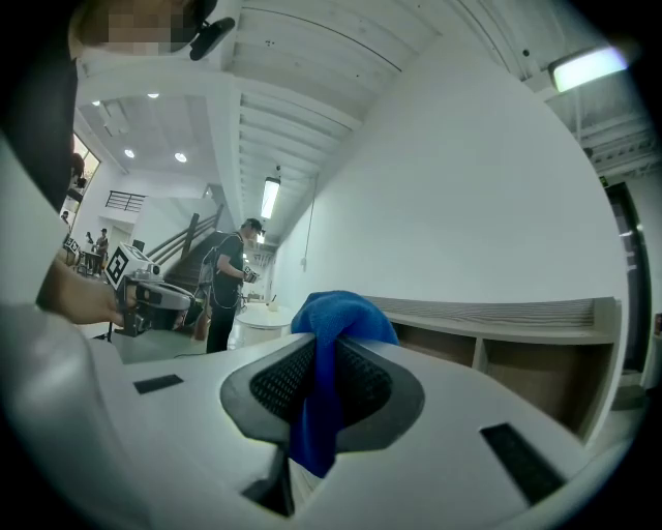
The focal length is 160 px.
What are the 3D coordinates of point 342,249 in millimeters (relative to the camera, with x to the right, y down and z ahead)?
(81, -68, 1017)

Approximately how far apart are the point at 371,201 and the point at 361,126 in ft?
2.887

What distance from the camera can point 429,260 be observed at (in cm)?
46.4

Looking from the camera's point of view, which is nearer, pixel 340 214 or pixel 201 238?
pixel 340 214

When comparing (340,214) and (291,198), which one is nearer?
(340,214)

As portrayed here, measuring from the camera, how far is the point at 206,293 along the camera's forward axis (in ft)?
4.233

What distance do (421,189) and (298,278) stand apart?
5.257 feet

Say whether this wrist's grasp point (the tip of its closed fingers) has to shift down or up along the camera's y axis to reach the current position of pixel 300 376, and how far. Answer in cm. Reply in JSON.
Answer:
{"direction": "down", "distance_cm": 2.1}

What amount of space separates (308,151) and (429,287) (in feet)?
6.423

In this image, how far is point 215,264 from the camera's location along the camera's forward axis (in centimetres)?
128.4

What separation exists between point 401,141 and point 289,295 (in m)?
2.070

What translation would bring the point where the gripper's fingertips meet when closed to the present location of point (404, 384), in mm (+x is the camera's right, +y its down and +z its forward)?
(37, -2, -56)

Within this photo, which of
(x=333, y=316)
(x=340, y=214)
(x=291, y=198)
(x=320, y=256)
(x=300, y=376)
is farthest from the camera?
(x=291, y=198)

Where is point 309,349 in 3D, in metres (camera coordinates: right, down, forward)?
(-0.014, 0.060, 0.096)

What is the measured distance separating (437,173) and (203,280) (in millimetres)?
1888

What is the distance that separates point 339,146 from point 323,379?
190.9cm

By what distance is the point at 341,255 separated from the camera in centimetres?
101.2

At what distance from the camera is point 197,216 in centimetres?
348.1

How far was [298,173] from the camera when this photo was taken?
205.9 cm

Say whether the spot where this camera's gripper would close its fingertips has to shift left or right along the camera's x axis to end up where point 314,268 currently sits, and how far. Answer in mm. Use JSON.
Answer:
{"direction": "left", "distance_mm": 135}

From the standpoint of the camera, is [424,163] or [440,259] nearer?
[440,259]

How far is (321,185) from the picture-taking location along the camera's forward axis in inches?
69.03

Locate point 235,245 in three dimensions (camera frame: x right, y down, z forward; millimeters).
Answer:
(-927, -141, 1380)

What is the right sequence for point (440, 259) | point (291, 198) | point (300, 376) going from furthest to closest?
1. point (291, 198)
2. point (440, 259)
3. point (300, 376)

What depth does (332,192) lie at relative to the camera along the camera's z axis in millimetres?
1384

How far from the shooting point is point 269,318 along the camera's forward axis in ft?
3.932

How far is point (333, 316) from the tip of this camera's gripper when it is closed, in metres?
0.016
